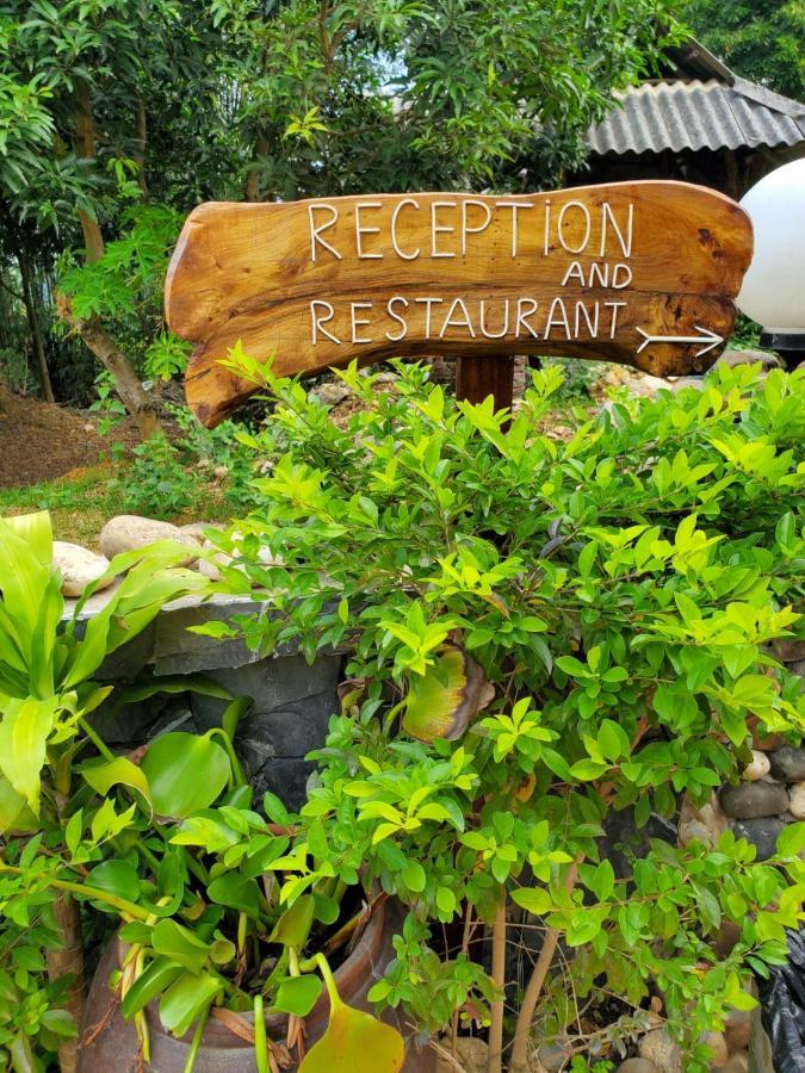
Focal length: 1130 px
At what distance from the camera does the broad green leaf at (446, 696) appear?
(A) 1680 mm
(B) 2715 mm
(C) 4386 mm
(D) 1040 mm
A
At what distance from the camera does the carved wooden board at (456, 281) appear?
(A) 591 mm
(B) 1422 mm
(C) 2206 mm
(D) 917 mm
C
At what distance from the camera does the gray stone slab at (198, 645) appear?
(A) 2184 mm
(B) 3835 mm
A
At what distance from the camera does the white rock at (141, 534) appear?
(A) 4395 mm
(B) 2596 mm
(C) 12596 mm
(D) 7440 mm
B
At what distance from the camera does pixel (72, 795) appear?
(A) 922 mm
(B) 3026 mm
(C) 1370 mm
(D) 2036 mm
D
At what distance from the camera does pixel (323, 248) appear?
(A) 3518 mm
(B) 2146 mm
B
